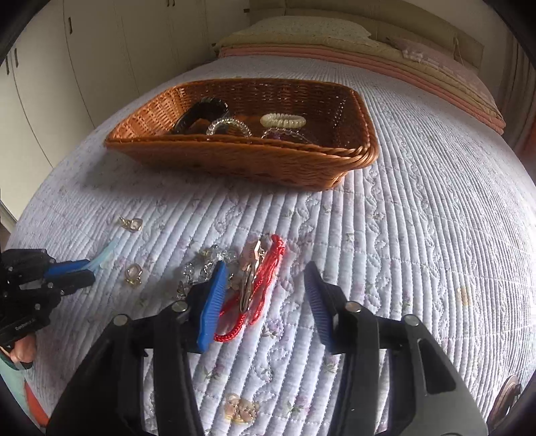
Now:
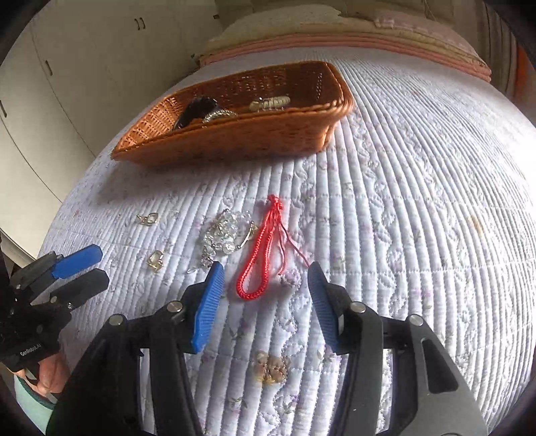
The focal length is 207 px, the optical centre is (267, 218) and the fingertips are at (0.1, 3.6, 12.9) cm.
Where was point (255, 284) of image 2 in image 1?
[236, 327]
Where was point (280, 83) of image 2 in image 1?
[299, 99]
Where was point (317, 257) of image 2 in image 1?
[303, 310]
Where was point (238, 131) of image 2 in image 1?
[247, 154]
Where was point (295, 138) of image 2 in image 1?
[307, 174]
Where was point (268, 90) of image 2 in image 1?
[284, 105]
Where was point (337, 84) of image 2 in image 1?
[363, 122]
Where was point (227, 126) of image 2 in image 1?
[236, 146]
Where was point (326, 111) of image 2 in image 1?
[349, 157]
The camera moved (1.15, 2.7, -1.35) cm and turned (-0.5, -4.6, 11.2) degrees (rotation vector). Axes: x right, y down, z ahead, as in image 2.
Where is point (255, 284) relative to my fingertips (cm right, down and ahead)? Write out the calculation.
In image 1: (236, 327)
Lens distortion: too large to triangulate
Estimated depth: about 13.5 cm
Right of the camera: about -0.8 cm
Down from the camera: about 4.5 cm
Offset = (right, down, depth) - fingertips = (-0.8, 4.5, 13.5) - (0.1, 3.6, 12.9) = (-0.9, 0.9, 0.6) cm
If I closed now, would that point be between the fingertips? yes
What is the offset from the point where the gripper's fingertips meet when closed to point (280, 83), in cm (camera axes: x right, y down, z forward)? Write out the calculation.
In image 1: (299, 99)
Lens distortion: too large to triangulate
Estimated depth: about 25.7 cm
Right of the camera: about 2.0 cm
Down from the camera: about -19.8 cm
Offset = (right, down, depth) - fingertips = (2.0, -19.8, 25.7) - (0.1, 3.6, 12.9) = (1.9, -23.4, 12.8) cm
If I closed now, would that point be between the fingertips? no
